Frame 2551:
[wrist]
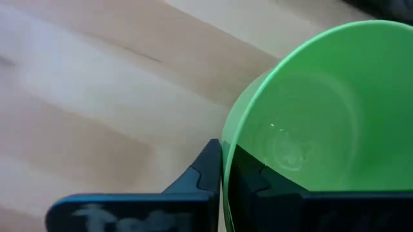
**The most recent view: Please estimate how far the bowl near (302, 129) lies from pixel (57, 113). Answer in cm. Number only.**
16.0

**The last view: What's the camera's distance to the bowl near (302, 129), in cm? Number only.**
14.0

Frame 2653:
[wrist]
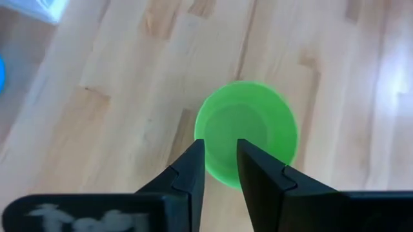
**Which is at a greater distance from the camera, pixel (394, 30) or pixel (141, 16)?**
pixel (394, 30)

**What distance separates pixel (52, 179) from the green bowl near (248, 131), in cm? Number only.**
23.6

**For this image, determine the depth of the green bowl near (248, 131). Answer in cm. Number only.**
27.3

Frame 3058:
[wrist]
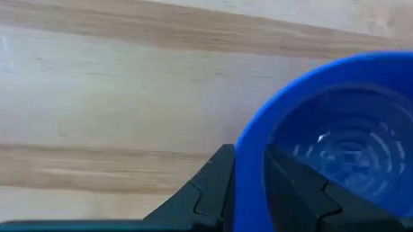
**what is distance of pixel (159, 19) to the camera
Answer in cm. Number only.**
13.5

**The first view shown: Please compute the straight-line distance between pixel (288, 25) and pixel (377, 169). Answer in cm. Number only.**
10.8

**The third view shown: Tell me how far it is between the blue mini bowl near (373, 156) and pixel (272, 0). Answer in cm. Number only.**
9.5

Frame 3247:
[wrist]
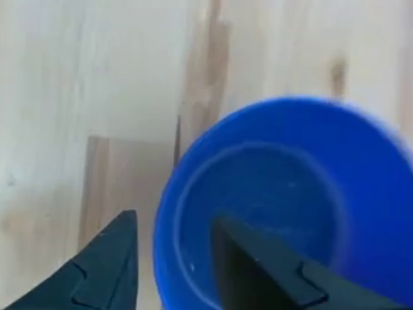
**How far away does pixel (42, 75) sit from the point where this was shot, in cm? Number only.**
18.1

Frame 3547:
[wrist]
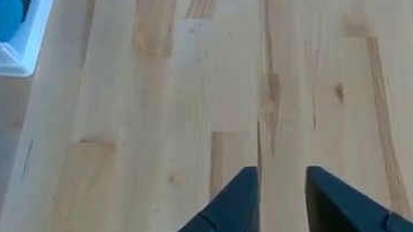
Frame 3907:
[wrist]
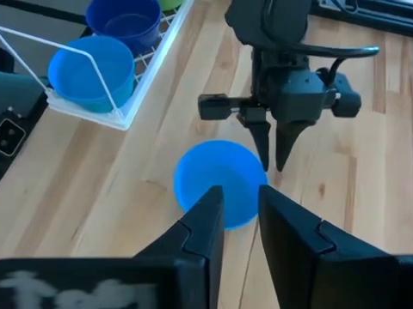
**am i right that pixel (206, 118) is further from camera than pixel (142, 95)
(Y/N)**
N

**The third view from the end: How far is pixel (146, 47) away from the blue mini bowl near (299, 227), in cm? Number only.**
12.0

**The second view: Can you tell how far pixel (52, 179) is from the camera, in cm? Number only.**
23.3

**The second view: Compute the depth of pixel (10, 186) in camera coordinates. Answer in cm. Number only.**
22.5

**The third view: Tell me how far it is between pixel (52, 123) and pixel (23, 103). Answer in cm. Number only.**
1.6

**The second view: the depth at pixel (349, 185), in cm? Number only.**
28.8

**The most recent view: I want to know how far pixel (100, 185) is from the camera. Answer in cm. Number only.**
40.2

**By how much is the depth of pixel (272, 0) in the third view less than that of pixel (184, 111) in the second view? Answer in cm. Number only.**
13.4

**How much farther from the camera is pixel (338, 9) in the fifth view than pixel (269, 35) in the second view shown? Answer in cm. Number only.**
9.8

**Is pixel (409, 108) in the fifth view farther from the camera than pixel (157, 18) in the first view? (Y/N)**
Y

